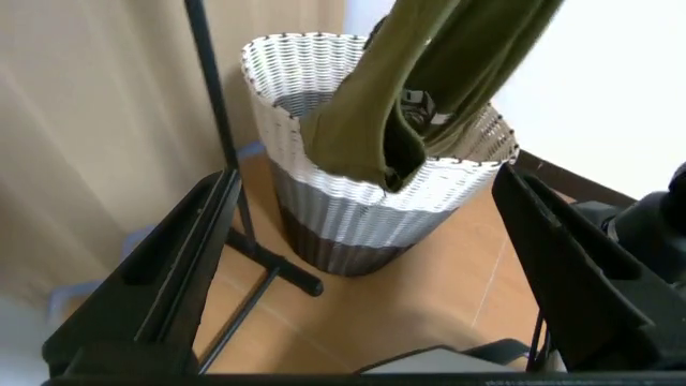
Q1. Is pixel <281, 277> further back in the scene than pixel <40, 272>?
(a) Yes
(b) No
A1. (a)

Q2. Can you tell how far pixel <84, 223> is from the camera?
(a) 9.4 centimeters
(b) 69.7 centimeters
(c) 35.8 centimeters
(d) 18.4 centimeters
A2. (b)

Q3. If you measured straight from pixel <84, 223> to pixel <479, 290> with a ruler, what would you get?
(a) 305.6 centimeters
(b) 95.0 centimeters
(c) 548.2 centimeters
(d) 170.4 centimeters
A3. (b)

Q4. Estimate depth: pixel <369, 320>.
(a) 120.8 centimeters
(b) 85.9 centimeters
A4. (b)

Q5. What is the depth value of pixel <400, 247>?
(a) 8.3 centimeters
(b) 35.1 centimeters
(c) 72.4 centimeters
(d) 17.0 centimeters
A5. (c)

